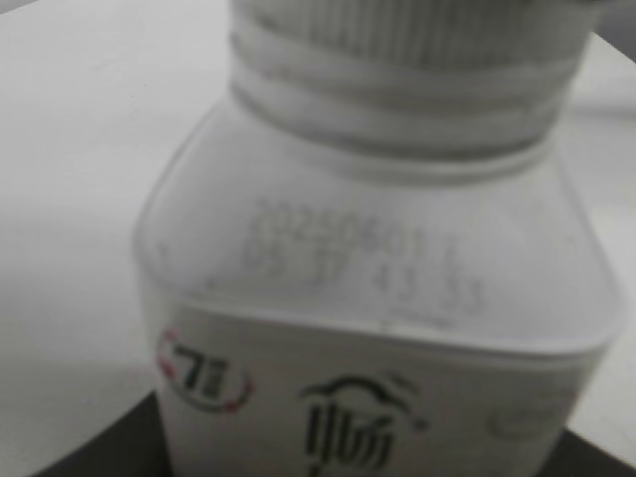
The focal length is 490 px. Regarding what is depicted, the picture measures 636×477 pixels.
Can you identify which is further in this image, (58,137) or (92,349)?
(58,137)

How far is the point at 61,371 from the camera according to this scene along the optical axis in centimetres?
13.3

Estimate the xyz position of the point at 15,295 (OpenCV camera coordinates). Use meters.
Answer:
(-0.098, 0.024, 0.159)

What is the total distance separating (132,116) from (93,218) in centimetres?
10.5

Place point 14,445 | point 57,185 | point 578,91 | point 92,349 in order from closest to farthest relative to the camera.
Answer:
1. point 14,445
2. point 92,349
3. point 57,185
4. point 578,91

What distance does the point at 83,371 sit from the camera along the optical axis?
13.4 cm

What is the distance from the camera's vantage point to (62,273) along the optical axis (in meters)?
0.171

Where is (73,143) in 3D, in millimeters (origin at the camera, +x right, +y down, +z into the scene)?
(-126, -40, 253)

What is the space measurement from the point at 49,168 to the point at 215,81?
5.66 inches

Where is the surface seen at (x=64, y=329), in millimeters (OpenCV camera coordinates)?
(-76, 32, 147)

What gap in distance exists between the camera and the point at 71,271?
0.172 m

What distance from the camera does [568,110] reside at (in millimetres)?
339

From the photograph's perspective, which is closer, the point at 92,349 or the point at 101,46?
the point at 92,349

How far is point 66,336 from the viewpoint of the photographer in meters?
0.145

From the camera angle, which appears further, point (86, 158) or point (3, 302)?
point (86, 158)

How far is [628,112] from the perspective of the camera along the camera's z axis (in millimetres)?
342

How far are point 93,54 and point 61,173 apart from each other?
0.182m

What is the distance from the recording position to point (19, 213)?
0.200 metres

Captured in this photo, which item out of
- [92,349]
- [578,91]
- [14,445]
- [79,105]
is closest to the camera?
[14,445]

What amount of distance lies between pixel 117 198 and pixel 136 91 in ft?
0.423

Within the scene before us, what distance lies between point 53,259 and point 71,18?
14.01 inches

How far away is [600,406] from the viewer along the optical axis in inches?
5.58
